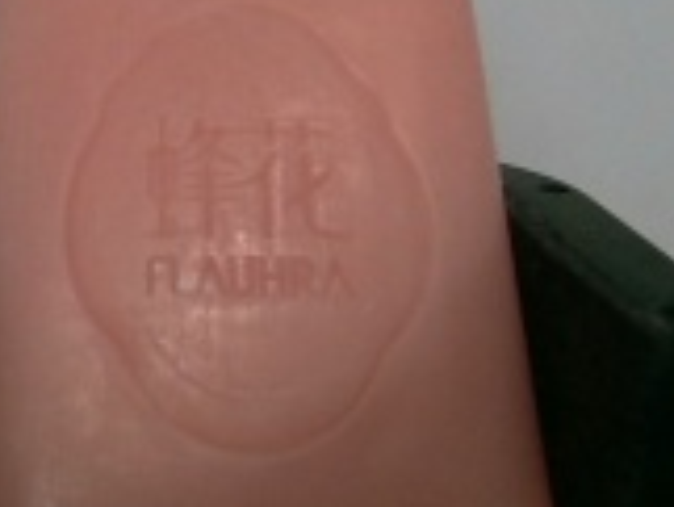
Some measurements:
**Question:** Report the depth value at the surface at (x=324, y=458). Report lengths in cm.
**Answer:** 7.7 cm

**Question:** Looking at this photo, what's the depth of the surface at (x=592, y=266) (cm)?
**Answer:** 8.4 cm

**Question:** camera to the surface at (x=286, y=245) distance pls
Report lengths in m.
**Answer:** 0.080 m

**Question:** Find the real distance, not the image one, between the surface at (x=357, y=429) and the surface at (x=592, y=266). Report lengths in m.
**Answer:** 0.024 m

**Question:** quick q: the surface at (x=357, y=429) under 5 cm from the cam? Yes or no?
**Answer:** no

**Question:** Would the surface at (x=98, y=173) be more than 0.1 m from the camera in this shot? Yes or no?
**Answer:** no

